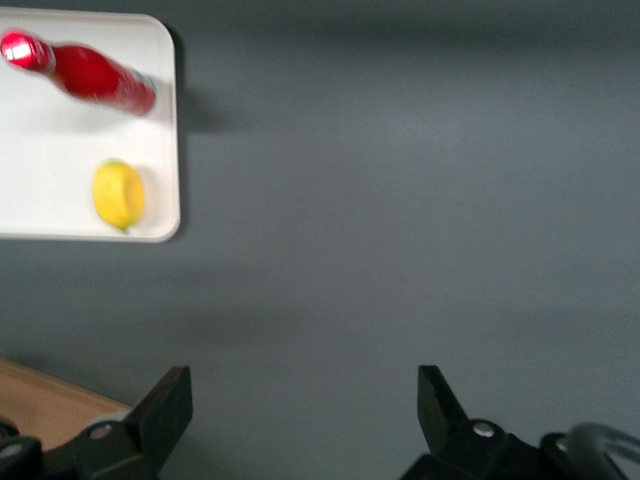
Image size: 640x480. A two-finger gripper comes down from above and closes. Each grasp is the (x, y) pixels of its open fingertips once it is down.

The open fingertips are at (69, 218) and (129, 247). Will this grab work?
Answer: No

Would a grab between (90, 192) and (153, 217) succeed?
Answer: Yes

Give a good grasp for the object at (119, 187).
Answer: [[114, 159], [134, 230]]

